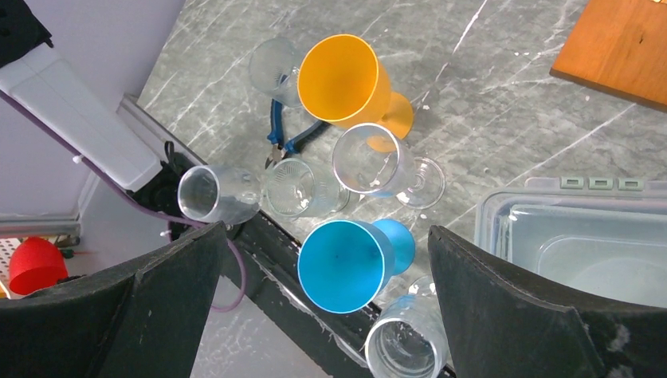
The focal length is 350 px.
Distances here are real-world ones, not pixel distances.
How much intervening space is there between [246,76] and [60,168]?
43.6 centimetres

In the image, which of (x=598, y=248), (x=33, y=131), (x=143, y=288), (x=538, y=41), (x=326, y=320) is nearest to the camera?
(x=143, y=288)

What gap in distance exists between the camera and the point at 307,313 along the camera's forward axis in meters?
0.499

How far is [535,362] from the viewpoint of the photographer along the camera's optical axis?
0.067 m

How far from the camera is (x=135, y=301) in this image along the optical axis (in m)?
0.085

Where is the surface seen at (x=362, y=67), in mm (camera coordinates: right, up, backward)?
(31, 129, -367)

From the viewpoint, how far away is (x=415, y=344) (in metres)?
0.294

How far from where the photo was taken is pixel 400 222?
457 mm

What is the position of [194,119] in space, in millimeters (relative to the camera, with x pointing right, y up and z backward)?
(-251, 125, -623)

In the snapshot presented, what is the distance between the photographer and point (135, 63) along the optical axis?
0.678 metres

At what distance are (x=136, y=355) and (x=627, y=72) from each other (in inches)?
18.49

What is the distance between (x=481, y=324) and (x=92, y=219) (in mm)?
832

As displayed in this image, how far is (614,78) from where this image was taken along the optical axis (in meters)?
0.354

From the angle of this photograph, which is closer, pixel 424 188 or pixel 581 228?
pixel 581 228

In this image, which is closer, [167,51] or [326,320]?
[326,320]

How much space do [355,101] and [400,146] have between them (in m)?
0.166

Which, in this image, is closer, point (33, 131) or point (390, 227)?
point (390, 227)

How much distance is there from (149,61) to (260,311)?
54.1 centimetres

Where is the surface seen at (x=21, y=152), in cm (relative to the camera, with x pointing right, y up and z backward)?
(-55.7, 6.5, -61.9)

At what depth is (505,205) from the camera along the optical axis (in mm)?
292

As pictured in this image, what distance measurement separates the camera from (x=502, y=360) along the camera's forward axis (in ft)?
0.265

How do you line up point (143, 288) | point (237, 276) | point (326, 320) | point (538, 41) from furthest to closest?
point (237, 276) → point (326, 320) → point (538, 41) → point (143, 288)
